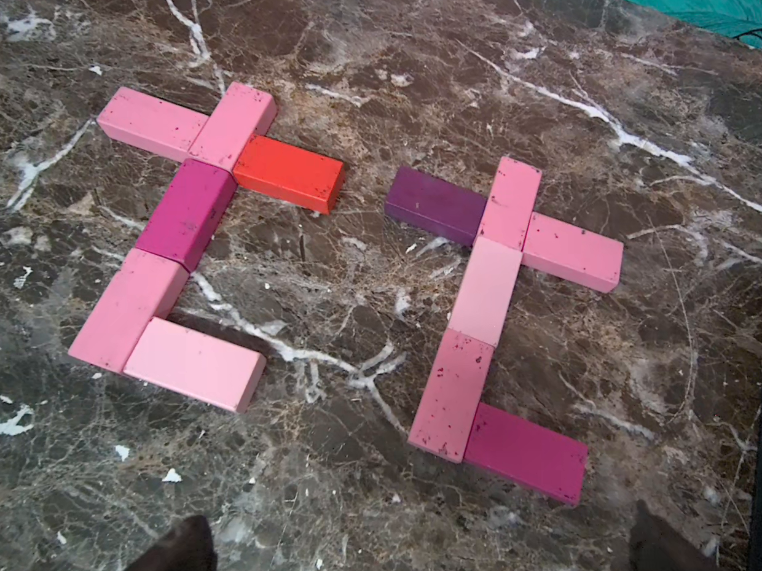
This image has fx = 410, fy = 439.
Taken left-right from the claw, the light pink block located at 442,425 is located 1.1 cm right.
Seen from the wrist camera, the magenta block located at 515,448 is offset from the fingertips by 4.9 cm right.
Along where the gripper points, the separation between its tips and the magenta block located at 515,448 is 9.5 cm.
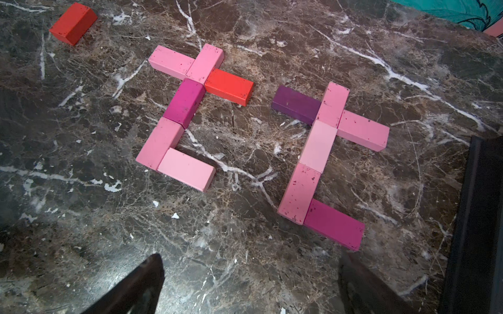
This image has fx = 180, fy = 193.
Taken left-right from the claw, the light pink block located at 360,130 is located 13.8 cm right.
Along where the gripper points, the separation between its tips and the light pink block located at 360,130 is 15.3 cm.
